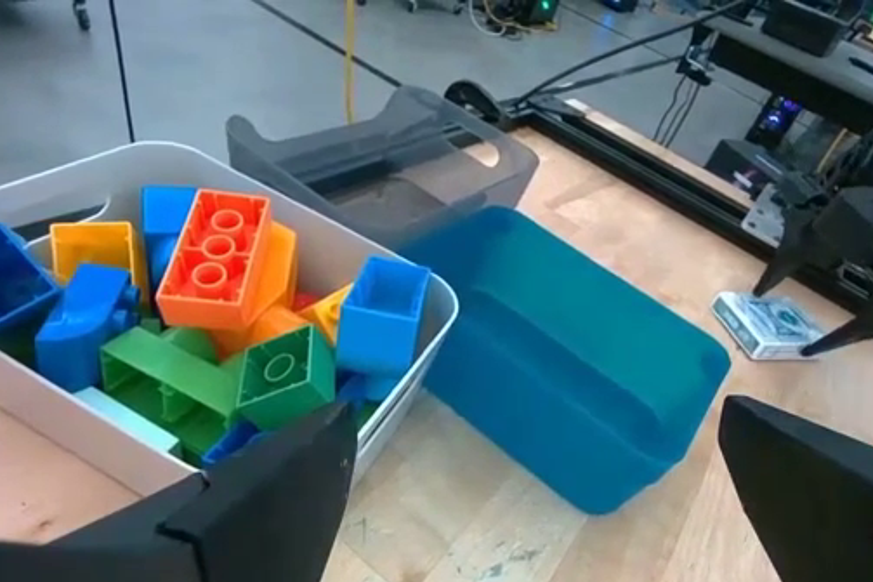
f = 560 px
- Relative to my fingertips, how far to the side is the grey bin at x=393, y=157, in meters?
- 0.091 meters to the left
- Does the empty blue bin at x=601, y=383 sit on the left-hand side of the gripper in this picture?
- no
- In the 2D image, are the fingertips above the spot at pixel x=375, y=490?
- yes
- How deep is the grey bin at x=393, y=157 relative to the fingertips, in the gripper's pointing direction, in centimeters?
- ~41.2 centimeters
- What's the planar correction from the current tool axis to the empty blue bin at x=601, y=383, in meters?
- 0.069 meters to the right, 0.117 meters down
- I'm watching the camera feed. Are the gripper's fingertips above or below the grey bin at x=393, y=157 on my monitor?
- below
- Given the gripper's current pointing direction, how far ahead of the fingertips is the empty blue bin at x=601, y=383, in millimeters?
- ~250 millimeters
